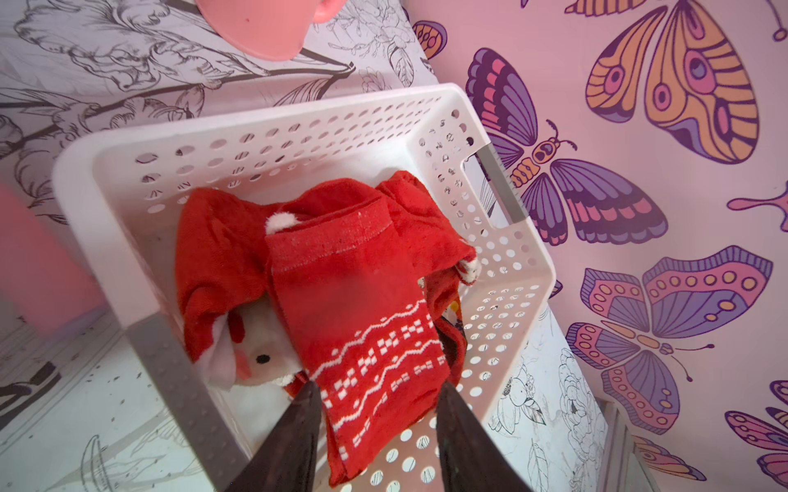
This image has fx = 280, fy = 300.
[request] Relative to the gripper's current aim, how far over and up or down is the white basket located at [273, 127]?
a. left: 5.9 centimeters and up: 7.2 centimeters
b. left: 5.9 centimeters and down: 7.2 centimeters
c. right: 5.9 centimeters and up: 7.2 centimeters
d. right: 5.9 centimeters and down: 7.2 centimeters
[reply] a
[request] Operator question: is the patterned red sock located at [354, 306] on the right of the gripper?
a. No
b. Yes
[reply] a
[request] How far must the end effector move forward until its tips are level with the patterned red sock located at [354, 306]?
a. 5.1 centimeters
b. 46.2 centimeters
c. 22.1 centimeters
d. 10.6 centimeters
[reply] a
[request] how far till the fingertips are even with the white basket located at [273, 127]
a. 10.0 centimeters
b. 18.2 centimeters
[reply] a
